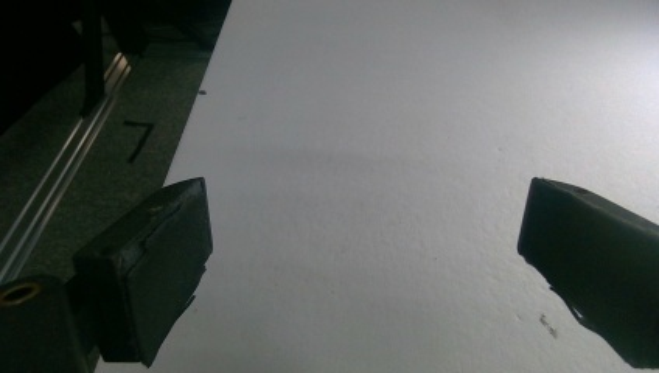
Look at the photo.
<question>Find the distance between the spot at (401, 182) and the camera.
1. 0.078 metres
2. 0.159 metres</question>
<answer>2. 0.159 metres</answer>
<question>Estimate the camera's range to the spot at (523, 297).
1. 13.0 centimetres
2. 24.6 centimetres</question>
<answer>1. 13.0 centimetres</answer>
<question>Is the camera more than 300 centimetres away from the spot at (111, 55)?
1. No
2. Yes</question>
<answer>1. No</answer>
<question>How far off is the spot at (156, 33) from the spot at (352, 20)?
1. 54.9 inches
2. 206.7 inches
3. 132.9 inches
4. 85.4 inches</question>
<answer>1. 54.9 inches</answer>
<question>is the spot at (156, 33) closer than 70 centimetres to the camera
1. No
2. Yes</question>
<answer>1. No</answer>
